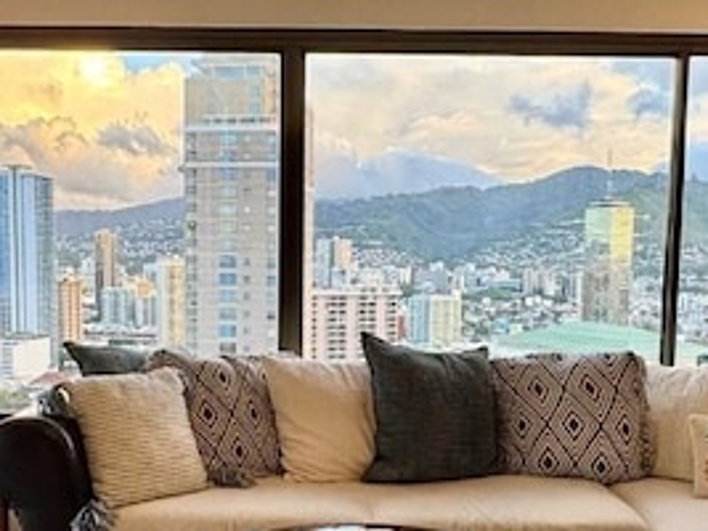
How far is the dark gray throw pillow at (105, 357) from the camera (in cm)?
327.3
